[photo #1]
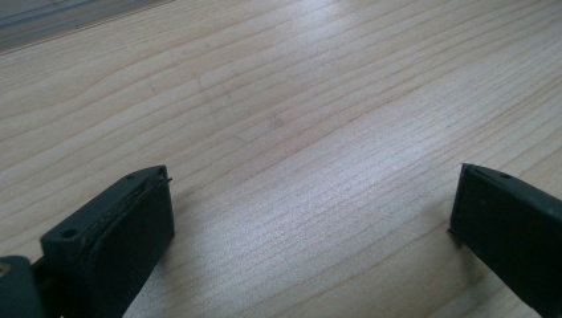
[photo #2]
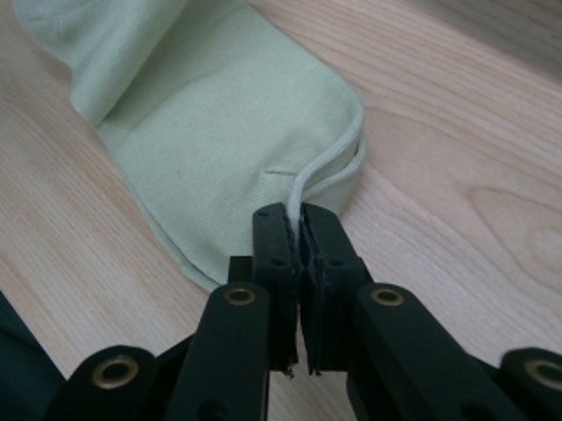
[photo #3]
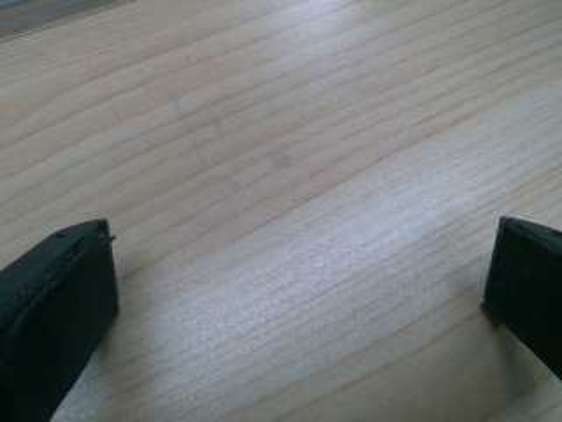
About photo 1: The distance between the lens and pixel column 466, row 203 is 0.079 meters.
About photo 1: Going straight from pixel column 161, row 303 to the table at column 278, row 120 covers 0.076 meters.
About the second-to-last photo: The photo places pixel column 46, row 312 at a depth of 0.130 meters.
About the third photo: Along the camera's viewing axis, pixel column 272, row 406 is 0.086 meters out.
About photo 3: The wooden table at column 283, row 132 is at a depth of 0.120 meters.
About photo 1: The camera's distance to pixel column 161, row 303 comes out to 0.087 meters.
